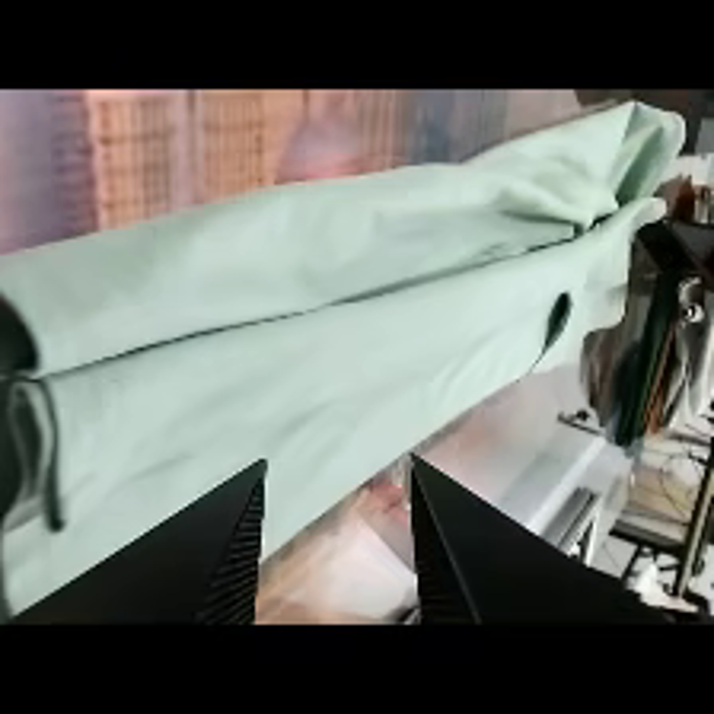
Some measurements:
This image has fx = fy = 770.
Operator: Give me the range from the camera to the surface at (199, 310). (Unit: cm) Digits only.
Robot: 29.0
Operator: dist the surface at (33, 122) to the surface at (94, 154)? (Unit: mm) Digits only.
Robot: 25
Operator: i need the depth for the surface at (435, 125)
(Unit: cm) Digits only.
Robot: 44.0
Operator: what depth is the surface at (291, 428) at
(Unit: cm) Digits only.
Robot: 37.9
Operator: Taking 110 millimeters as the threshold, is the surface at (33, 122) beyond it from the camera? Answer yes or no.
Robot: Yes.
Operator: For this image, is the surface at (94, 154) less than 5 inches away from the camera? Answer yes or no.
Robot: No.
